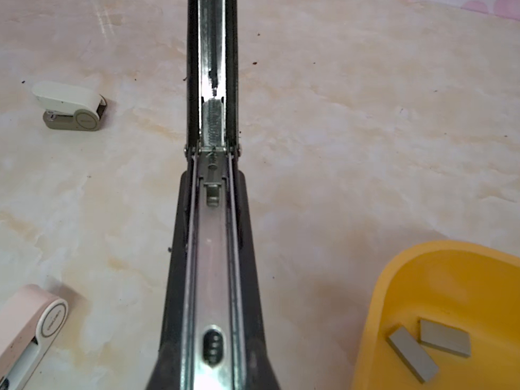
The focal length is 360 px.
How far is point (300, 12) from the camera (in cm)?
47.0
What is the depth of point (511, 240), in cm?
26.0
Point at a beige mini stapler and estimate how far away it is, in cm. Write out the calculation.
Pixel: (72, 105)
Opposite edges: (40, 103), (103, 113)
Apparent size = sqrt((103 - 40)**2 + (113 - 103)**2) = 64 px
Real size ~ 6.0 cm
Depth = focal length * real size / apparent size = 360 * 6.0 / 64 = 33.8 cm
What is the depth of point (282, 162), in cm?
31.8
